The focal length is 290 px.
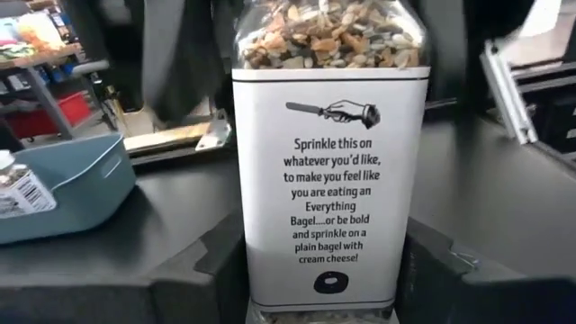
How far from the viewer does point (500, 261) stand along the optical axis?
0.231 m

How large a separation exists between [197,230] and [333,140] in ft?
1.012

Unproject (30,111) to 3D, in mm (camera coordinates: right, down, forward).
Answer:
(-2170, -446, 2401)

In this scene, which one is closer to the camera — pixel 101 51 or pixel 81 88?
pixel 101 51

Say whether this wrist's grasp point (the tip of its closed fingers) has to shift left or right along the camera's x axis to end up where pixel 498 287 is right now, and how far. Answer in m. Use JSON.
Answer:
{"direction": "right", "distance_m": 0.016}

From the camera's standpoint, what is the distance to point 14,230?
1.180 feet

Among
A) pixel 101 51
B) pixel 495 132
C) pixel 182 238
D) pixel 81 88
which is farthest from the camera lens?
pixel 81 88

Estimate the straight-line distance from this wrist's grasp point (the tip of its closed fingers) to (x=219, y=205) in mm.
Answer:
278

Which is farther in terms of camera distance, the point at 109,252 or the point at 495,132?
the point at 495,132

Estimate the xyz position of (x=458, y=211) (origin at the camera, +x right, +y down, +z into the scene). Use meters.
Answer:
(0.164, 0.046, 0.283)

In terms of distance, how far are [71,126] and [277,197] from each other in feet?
10.139

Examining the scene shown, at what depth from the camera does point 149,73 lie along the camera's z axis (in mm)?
70

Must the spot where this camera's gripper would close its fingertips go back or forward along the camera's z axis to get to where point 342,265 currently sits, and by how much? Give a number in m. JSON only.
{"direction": "back", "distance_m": 0.040}

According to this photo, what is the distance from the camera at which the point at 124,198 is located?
0.417 m

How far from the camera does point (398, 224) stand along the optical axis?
0.067 metres

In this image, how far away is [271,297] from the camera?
61 millimetres

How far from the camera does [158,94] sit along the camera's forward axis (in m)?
0.068

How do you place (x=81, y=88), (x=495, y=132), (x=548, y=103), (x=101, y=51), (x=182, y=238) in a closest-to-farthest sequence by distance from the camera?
(x=182, y=238), (x=495, y=132), (x=548, y=103), (x=101, y=51), (x=81, y=88)

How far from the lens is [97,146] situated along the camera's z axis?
439mm

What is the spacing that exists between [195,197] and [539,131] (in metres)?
0.544

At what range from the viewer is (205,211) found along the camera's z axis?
1.184 feet

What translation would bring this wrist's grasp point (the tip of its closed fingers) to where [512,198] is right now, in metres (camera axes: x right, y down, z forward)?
(0.209, 0.014, 0.176)

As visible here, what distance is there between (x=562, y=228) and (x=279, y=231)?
0.298 meters

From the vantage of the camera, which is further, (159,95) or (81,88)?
(81,88)

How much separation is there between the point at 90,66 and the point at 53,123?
2.194 meters

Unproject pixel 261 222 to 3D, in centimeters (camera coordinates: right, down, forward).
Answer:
(-0.7, 1.3, 6.6)

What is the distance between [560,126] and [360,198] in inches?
22.64
